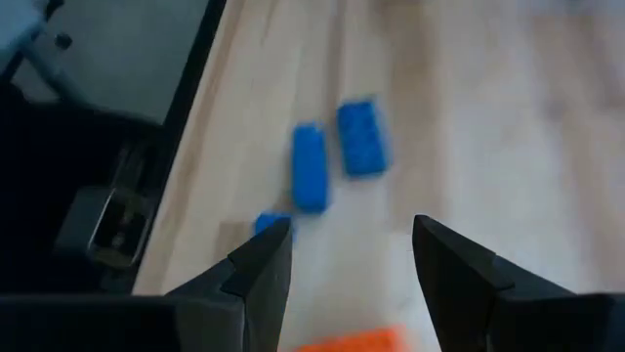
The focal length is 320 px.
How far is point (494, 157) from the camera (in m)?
0.252
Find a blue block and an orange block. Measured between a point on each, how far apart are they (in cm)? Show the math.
Blue block: at (309, 162), depth ≈ 23.0 cm
Orange block: at (387, 336), depth ≈ 20.0 cm
Gap across the image ≈ 12.2 cm
Depth gap = 23.0 − 20.0 = 3.0 cm
Distance = √(gap across the image² + depth gap²) = √(12.2² + 3.0²) = 12.6 cm
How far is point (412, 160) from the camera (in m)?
0.258
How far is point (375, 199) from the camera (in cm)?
24.7
